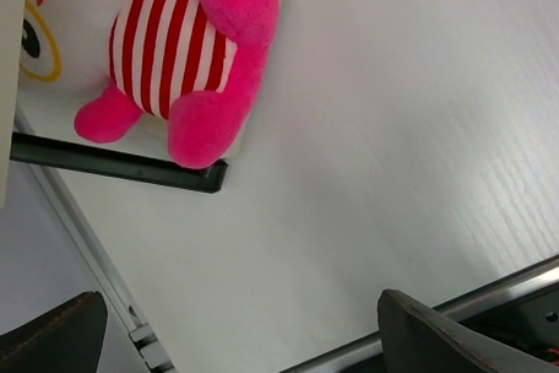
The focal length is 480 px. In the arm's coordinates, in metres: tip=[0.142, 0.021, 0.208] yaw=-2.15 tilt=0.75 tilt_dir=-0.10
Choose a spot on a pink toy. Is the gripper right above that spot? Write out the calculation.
Pink toy: pixel (196, 23)
Where the gripper would land: (357, 209)
Error right in the picture ≈ -0.071 m
Error up in the picture ≈ 0.107 m
Picture right, in the arm's axes = (cos(yaw), sin(yaw)) = (cos(-2.15), sin(-2.15)) = (-0.547, -0.837)
Picture up, in the arm's axes = (-sin(yaw), cos(yaw)) = (0.837, -0.547)
Move = error right · picture right + error up · picture up = -0.071 · (-0.547, -0.837) + 0.107 · (0.837, -0.547) = (0.128, 0.001) m
Target = tip + move = (0.142, 0.021) + (0.128, 0.001) = (0.270, 0.022) m
Distance to move = √(0.128² + 0.001²) = 0.128 m
Lined up (within 0.02 m)? 0.128 ≥ 0.02, so no
